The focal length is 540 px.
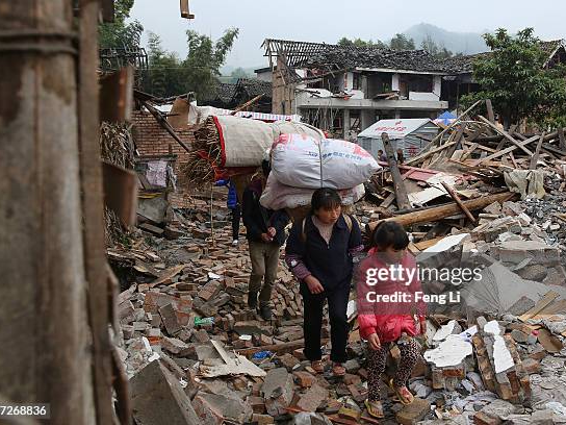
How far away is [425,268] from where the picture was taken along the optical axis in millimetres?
5873

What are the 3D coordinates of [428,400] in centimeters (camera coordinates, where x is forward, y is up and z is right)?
(375, -131, 101)

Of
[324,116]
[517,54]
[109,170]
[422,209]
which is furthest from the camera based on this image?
[324,116]

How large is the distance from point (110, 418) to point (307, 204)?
10.7 ft

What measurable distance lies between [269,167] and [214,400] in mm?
2102

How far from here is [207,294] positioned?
6.29 meters

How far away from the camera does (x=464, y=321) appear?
4692mm

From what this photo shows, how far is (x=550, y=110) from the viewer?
20.9 meters

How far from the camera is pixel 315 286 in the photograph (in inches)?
161

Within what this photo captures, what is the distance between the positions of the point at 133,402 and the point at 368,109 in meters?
29.0

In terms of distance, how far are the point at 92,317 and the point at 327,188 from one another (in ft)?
10.2

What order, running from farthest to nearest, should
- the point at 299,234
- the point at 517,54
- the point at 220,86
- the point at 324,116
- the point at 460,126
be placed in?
the point at 220,86, the point at 324,116, the point at 517,54, the point at 460,126, the point at 299,234

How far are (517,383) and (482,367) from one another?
11.8 inches

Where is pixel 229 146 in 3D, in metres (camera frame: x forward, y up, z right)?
(4.98, 0.61, -0.49)

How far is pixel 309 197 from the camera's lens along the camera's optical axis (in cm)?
450

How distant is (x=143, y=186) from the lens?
33.3 ft

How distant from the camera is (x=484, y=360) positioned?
12.9 feet

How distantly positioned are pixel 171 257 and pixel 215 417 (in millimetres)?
5525

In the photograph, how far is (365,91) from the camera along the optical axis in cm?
3008

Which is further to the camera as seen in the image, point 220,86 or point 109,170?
point 220,86

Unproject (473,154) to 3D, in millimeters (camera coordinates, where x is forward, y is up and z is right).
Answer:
(12966, 1396, 4615)

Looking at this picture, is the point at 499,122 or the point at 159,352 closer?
the point at 159,352

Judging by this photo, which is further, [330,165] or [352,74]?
[352,74]
